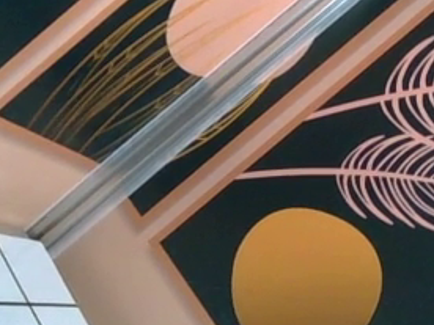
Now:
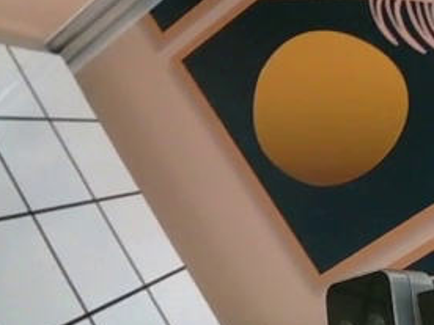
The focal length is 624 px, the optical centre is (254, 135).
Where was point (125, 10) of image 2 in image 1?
[105, 196]
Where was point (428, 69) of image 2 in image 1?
[397, 239]
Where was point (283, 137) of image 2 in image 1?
[263, 314]
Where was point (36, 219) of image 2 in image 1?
out of view
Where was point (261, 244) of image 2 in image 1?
out of view
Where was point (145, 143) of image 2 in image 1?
out of view
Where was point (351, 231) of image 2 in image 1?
out of view
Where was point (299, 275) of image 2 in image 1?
out of view
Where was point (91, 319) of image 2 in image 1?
out of view
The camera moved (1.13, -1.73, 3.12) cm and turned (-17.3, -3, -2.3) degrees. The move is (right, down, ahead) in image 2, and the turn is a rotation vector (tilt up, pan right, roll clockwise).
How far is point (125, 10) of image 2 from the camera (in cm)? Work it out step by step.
Same point in image 1: (105, 196)
Lens distortion: small
Corrected for the turn = (105, 196) rotated by (17.3, 3, 2.3) degrees = (139, 0)
Parallax in x = 139 - 125 = 14 px
Pixels from centre = 139 - 254 = -115 px
Depth = (focal length * move right - pixels from centre * move ahead) / parallax = (624 * 1.13 - (-115) * 3.12) / 14 = (705.12 - (-358.8)) / 14 = 1063.92 / 14 = 76.0 cm
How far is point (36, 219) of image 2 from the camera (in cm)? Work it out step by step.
Same point in image 1: out of view, so can't triangulate
Depth ~ 53.7 cm
